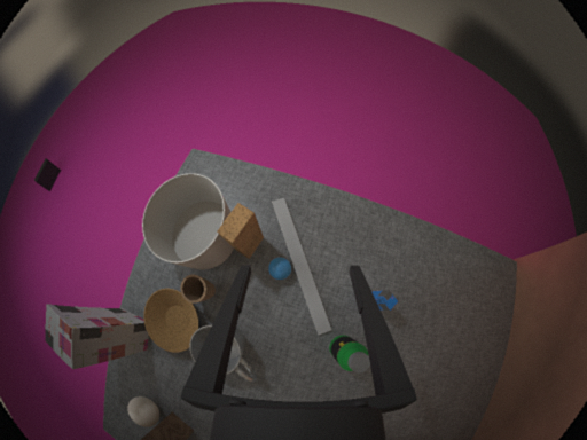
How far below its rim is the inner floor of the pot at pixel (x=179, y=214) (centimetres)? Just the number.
10
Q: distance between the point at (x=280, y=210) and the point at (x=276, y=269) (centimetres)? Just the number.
12
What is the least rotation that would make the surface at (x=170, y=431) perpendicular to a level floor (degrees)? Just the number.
0
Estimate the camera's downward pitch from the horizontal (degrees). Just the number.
70
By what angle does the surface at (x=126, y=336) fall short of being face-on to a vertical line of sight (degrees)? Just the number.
90
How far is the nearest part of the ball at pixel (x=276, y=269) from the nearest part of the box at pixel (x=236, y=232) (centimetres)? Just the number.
4
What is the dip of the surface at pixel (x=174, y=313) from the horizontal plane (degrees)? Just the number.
1
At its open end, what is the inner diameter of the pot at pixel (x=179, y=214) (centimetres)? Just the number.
15
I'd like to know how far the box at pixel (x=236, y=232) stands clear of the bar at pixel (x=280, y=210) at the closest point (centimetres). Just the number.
4
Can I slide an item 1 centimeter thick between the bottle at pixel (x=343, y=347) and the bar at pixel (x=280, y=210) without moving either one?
yes
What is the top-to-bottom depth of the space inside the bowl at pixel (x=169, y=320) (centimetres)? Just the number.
3
